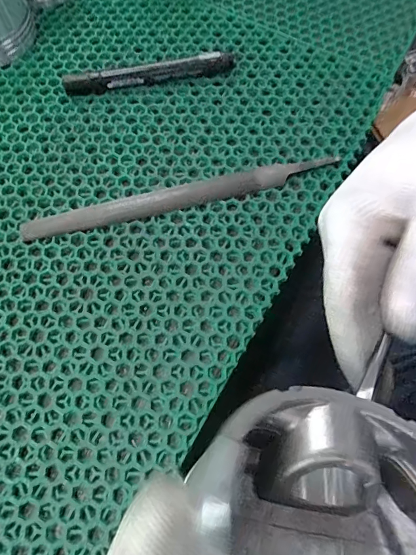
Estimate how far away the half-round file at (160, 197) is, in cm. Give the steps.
Edges: (20, 233), (336, 163)
Real span ≈ 24.5 cm
Span in pixels = √((336 − 20)² + (233 − 163)²) = 324 px
Focal length ≈ 410 px
Depth = focal length × real span ÷ span in pixels = 410 × 24.5 ÷ 324 = 31.0 cm
